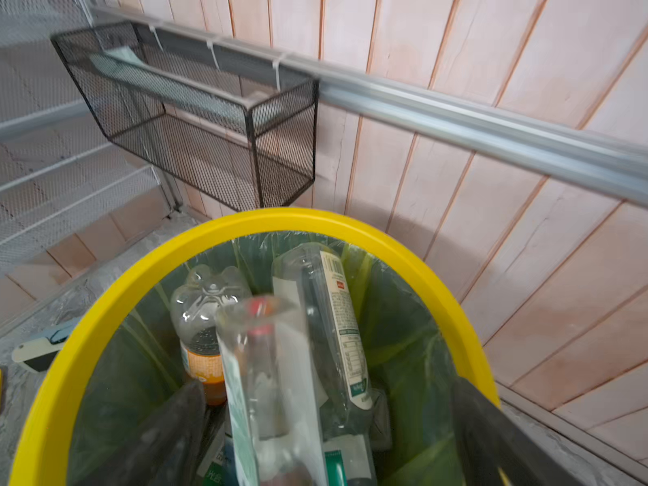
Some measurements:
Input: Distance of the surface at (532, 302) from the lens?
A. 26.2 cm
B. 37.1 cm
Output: B.
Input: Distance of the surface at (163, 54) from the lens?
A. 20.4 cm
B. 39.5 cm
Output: B.
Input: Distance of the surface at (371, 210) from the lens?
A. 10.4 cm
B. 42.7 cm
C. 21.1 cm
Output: B.
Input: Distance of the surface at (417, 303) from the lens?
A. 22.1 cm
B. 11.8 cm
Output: A.
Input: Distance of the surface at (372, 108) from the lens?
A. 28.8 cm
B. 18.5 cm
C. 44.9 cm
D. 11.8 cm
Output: A.
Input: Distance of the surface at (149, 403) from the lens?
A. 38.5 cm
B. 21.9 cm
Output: B.
